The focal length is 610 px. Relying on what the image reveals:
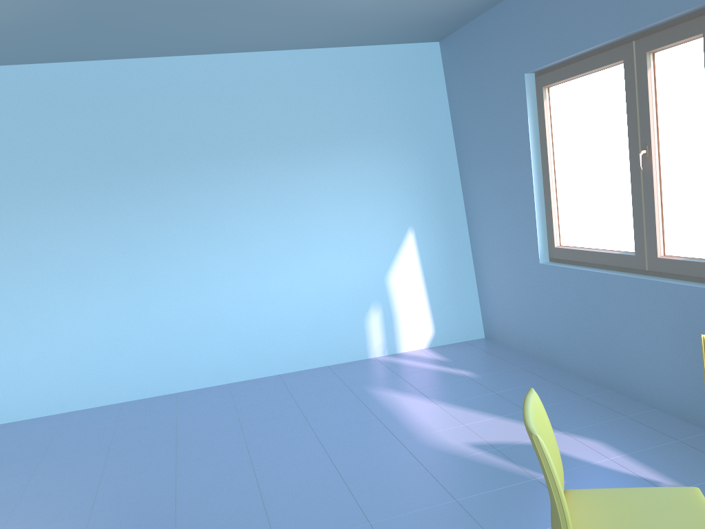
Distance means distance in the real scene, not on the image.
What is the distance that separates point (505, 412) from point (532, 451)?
53 cm

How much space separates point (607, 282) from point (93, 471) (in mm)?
3078

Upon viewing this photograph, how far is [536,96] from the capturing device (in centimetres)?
405

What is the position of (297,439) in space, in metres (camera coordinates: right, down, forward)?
(-0.31, 0.99, 3.46)

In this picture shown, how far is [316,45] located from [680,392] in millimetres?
3482

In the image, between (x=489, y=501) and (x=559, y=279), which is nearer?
(x=489, y=501)

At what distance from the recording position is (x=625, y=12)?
309 cm

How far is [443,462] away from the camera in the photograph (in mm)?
2969

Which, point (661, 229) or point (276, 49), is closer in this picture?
point (661, 229)

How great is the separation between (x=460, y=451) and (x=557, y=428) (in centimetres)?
55

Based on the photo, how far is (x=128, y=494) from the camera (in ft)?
9.91

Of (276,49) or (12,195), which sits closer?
(12,195)

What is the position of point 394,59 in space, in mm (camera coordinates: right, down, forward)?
(350, -1691, 5040)

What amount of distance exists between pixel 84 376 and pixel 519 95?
366cm

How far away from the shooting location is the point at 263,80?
475 cm

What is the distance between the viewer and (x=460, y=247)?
16.8 feet

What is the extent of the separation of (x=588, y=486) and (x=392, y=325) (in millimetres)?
2484

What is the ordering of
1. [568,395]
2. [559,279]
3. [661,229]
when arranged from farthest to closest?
[559,279], [568,395], [661,229]

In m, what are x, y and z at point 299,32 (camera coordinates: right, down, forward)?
(-0.38, -1.64, 4.32)

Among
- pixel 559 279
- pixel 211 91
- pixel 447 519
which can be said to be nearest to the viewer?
pixel 447 519

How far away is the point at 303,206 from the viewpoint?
4.79 m

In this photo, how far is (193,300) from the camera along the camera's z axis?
15.0 ft

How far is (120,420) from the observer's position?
4.13 m
